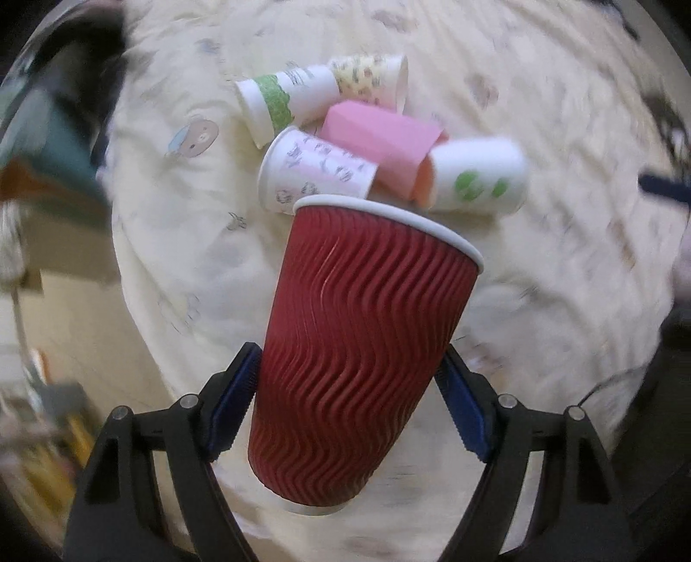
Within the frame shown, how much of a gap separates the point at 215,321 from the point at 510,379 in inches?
10.10

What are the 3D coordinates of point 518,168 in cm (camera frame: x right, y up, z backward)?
(13.3, 8.5, -16.4)

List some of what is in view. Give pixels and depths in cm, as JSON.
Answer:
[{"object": "red ribbed paper cup", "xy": [359, 346], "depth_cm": 8.0}]

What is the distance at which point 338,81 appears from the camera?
7.70 inches

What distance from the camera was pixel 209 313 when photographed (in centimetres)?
18.1

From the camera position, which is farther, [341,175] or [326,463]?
[341,175]

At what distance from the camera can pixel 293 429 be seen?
82 mm

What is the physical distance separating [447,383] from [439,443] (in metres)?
0.146

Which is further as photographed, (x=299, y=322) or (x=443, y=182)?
(x=443, y=182)

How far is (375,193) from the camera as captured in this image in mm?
220

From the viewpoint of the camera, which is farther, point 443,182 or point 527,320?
point 527,320

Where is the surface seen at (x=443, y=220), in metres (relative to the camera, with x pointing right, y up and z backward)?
(0.084, 0.050, -0.218)

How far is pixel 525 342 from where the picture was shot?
0.668ft

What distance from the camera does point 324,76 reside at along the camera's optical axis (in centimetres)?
18.5

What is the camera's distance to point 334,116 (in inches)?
7.65

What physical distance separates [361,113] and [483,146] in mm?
101

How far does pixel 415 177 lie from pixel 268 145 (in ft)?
0.437

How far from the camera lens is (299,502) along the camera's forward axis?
82 mm
